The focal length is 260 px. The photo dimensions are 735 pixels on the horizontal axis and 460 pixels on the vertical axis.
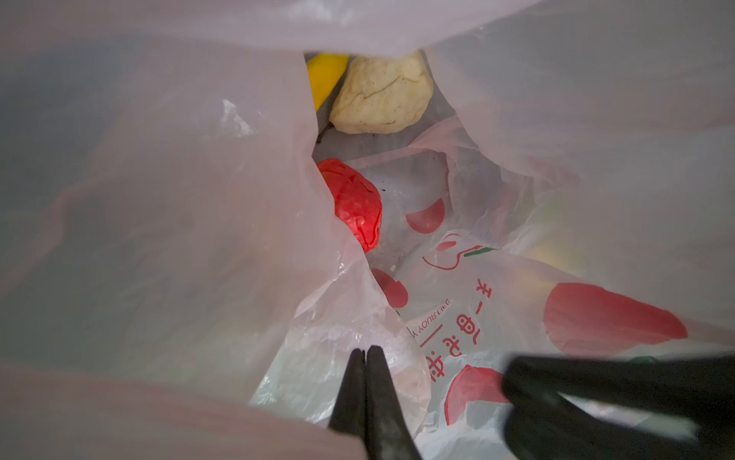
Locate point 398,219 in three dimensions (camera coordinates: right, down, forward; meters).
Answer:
(0.032, -0.001, 0.263)

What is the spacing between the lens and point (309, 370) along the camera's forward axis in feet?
0.45

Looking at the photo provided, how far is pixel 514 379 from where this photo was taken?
0.265ft

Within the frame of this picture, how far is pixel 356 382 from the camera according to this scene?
7.5 centimetres

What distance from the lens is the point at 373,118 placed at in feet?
0.66

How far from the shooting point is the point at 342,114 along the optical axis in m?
0.20

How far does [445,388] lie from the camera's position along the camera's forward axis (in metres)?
0.18

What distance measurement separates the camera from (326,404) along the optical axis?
0.14m

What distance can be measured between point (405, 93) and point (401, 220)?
0.376 feet

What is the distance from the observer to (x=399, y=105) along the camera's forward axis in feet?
0.65

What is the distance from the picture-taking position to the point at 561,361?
79mm

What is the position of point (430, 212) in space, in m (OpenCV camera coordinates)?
(0.067, -0.007, 0.270)

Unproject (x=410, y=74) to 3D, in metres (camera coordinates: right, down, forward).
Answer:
(0.031, -0.098, 0.187)

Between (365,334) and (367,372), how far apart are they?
0.222 feet
